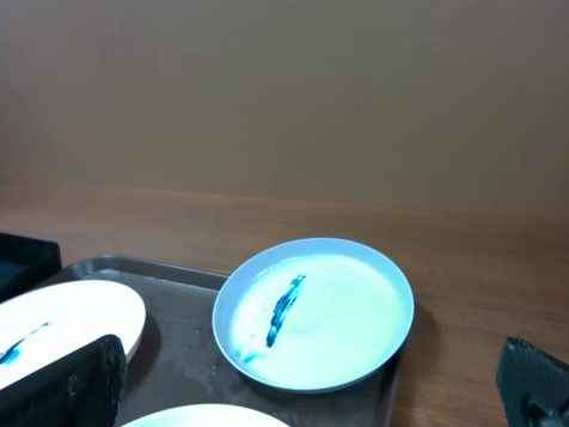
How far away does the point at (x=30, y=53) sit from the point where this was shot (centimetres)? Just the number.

72.1

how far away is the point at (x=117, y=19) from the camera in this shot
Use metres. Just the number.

0.634

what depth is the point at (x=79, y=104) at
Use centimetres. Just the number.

73.6

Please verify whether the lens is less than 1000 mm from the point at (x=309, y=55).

Yep

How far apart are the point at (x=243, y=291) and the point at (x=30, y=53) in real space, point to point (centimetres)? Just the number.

63.7

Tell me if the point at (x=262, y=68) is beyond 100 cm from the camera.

Nope

